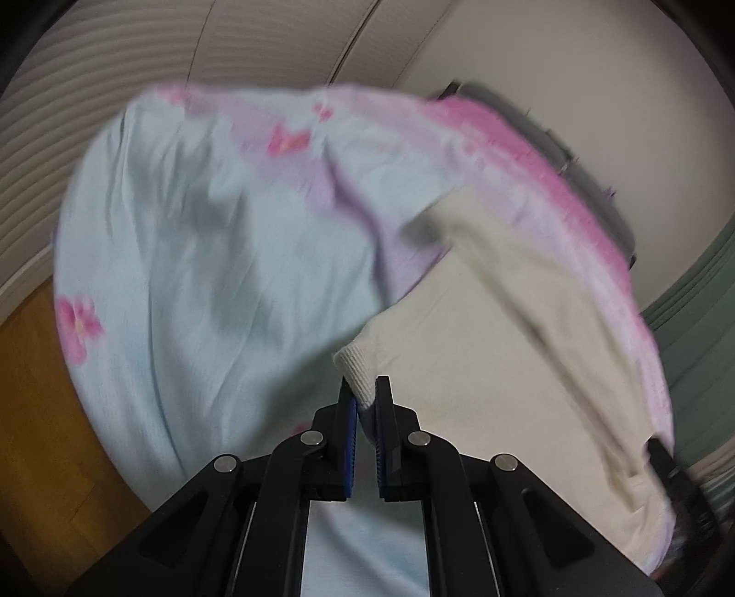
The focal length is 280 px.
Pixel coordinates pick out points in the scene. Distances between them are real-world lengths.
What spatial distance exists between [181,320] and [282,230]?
0.283 ft

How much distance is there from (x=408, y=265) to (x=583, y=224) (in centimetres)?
145.7

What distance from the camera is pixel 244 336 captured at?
0.480 ft

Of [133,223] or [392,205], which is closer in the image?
[133,223]

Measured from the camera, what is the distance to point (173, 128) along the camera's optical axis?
0.17m

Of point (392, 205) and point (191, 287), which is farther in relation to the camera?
point (392, 205)

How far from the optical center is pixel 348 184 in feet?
0.90

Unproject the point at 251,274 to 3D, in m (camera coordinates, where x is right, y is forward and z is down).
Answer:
(-0.065, 0.154, -0.022)

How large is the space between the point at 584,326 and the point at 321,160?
17.95 inches

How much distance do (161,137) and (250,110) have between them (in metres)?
0.13

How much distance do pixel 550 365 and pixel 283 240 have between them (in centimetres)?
30.8

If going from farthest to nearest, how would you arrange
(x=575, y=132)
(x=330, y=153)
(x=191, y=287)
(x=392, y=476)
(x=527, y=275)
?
(x=575, y=132)
(x=527, y=275)
(x=330, y=153)
(x=191, y=287)
(x=392, y=476)

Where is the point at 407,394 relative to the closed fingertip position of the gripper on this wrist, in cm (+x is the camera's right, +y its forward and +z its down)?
(2.7, 3.4, 1.4)

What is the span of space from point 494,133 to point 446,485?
5.124 feet

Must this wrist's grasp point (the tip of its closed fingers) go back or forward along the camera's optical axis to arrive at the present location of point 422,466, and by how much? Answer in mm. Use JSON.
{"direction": "back", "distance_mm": 58}

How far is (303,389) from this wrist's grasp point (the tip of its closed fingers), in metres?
0.04

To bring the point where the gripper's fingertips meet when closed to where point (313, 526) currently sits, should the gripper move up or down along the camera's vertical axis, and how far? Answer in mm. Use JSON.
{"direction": "down", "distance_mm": 79}

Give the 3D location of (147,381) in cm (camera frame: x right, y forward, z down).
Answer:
(-14.0, 14.1, 4.5)

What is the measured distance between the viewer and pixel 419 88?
170.4 cm

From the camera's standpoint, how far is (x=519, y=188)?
0.61m

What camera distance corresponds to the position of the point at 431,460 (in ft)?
0.23

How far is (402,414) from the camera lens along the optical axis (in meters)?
0.10

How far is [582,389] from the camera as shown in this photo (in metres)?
0.28

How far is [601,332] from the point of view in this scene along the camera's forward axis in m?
0.39

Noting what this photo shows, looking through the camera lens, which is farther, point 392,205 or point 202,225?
point 392,205

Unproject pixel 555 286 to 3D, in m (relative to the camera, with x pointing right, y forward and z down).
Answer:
(0.300, 0.369, -0.040)

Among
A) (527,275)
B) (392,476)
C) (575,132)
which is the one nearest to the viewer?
(392,476)
